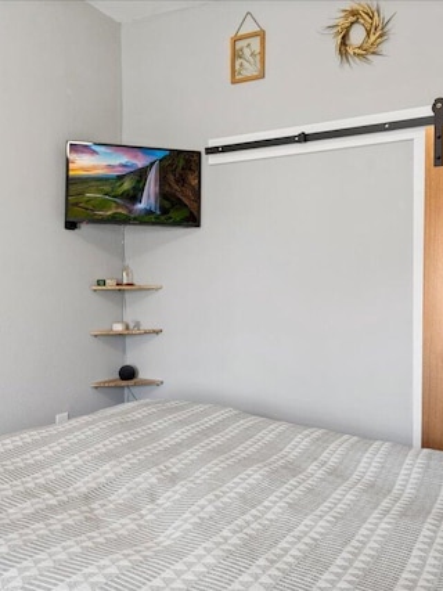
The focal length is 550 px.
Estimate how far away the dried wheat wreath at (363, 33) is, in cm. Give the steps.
Endpoints: (324, 28), (390, 28)
True size ≈ 31.1 cm
Size in the image = 390 - 324 = 66 px
Distance = focal length × true size / size in the image = 550 × 31.1 / 66 = 259.2 cm
